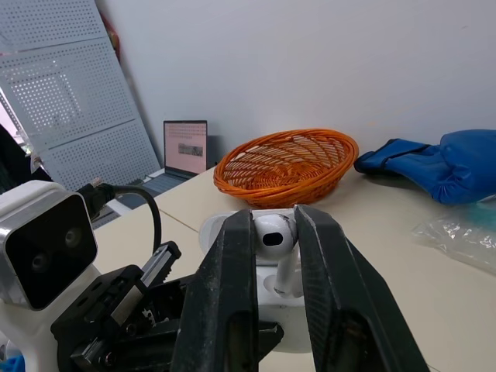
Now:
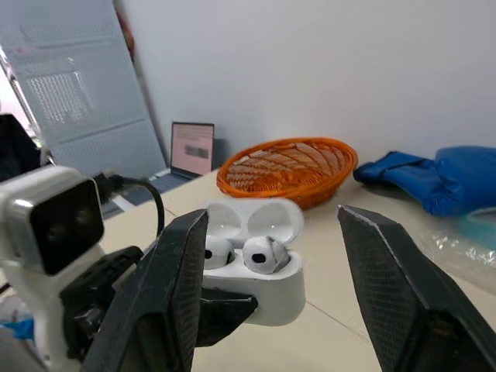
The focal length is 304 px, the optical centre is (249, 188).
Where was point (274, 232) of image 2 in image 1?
moved
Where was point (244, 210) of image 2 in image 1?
moved
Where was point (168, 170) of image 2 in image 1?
[162, 171]
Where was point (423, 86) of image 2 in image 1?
[423, 70]
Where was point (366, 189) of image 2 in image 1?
[368, 179]
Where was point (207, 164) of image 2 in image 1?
[202, 162]
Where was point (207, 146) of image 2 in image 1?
[201, 143]
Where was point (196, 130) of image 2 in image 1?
[189, 128]
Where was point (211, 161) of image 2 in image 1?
[206, 159]
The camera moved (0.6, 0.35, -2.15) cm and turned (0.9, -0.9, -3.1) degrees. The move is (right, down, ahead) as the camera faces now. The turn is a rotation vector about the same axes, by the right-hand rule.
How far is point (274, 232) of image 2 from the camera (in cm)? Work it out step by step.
Match in image 1: it moved, so can't triangulate
Depth by eye ≈ 13.8 cm
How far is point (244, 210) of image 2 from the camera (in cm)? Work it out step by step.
Match in image 1: it moved, so can't triangulate
Depth by eye ≈ 14.1 cm
